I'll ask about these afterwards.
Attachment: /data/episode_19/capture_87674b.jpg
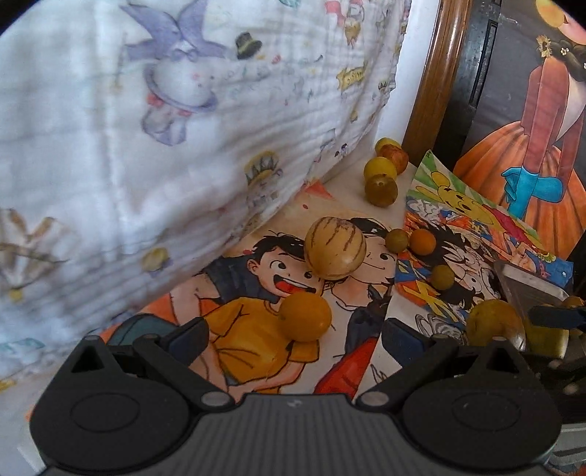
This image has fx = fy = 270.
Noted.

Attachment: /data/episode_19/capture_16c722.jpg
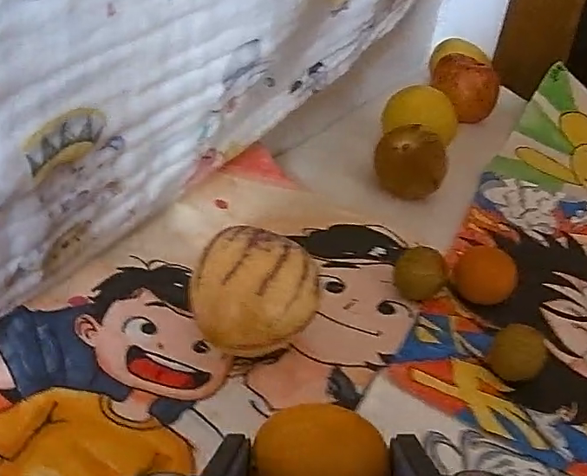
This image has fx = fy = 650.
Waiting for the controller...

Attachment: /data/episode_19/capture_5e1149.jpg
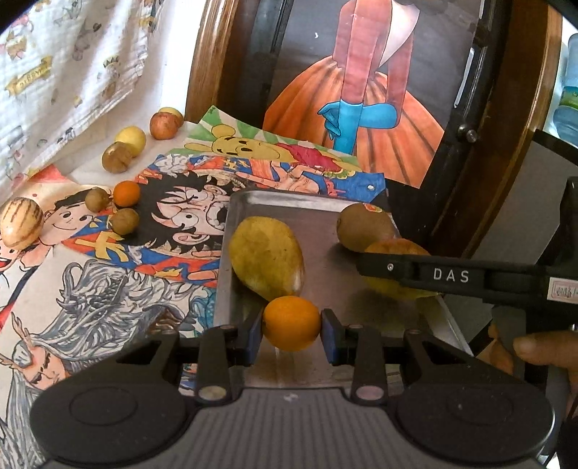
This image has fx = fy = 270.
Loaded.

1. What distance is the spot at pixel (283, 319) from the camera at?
It's about 130 millimetres away.
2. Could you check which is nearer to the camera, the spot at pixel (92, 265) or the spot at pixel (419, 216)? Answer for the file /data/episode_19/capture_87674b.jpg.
Going with the spot at pixel (92, 265).
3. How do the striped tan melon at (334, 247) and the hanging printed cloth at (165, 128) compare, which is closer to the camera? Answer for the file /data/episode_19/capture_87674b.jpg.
The hanging printed cloth is nearer.
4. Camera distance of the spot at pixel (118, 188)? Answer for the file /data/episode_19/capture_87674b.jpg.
About 80 millimetres.
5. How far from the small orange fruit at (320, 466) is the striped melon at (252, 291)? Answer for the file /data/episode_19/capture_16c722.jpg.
The distance is about 117 millimetres.
